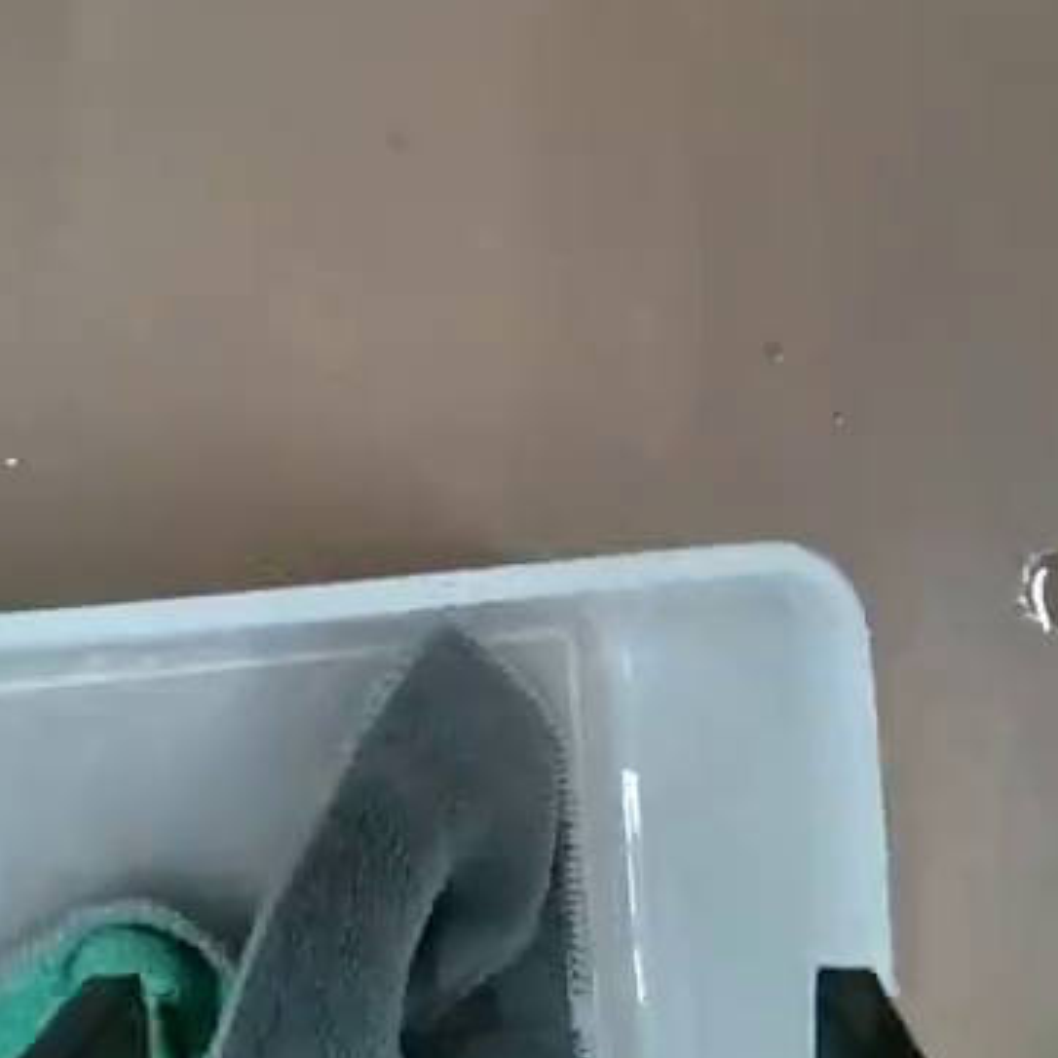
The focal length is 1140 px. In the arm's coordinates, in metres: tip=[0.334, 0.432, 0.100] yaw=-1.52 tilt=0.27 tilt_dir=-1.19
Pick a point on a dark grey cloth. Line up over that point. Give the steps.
Dark grey cloth: pixel (419, 957)
Where the gripper would land: (435, 874)
Error right in the image: about -0.003 m
Error up in the image: about -0.018 m
Image right, in the arm's axes = (cos(yaw), sin(yaw)) = (cos(-1.52), sin(-1.52)) = (0.051, -0.999)
Image up, in the arm's axes = (-sin(yaw), cos(yaw)) = (0.999, 0.051)
Move = error right * image right + error up * image up = -0.003 * (0.051, -0.999) + (-0.018) * (0.999, 0.051) = (-0.018, 0.002) m
Goal = tip + move = (0.334, 0.432) + (-0.018, 0.002) = (0.316, 0.434) m
Distance to move = sqrt((-0.018)^2 + 0.002^2) = 0.018 m
Lined up before moving (within 0.02 m)? 0.018 < 0.02, so yes
